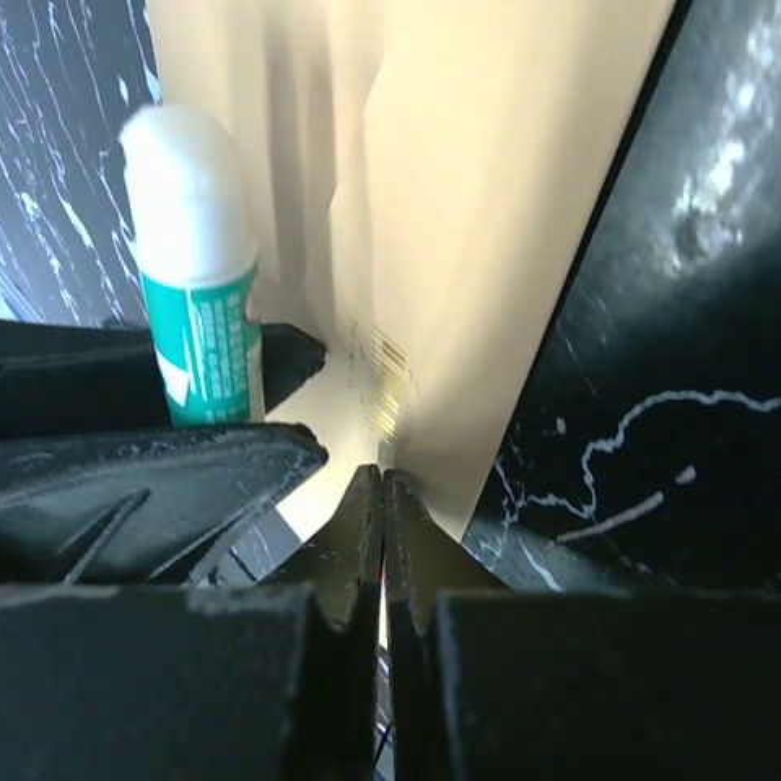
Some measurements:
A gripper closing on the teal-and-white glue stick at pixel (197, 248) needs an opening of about 2 cm.
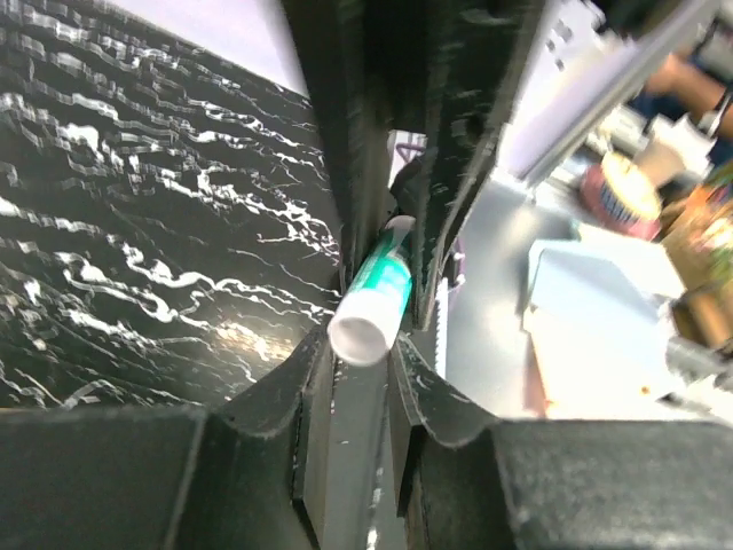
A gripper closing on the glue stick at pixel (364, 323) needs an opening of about 2 cm.
